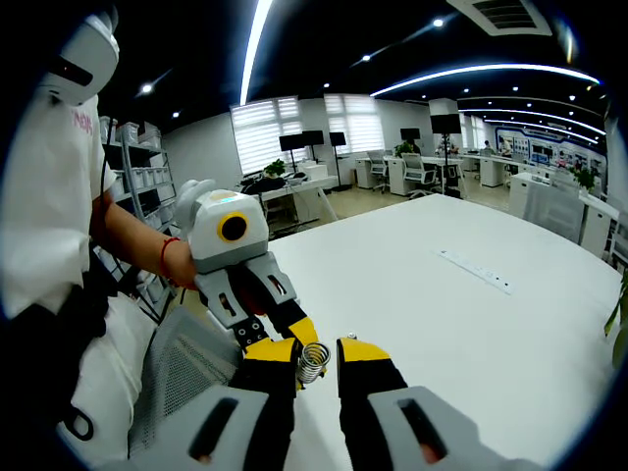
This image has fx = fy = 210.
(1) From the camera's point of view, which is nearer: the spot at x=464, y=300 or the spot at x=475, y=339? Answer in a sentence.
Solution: It's the spot at x=475, y=339.
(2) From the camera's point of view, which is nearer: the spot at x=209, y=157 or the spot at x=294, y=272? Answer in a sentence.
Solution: It's the spot at x=294, y=272.
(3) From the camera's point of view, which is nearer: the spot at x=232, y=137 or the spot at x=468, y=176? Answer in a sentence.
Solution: It's the spot at x=232, y=137.
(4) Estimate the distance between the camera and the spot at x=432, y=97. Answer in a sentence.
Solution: I'd estimate 4.37 meters.
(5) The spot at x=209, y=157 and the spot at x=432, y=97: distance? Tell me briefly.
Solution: Estimated: 6.38 meters.
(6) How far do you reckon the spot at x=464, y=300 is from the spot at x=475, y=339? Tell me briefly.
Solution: About 0.11 meters apart.
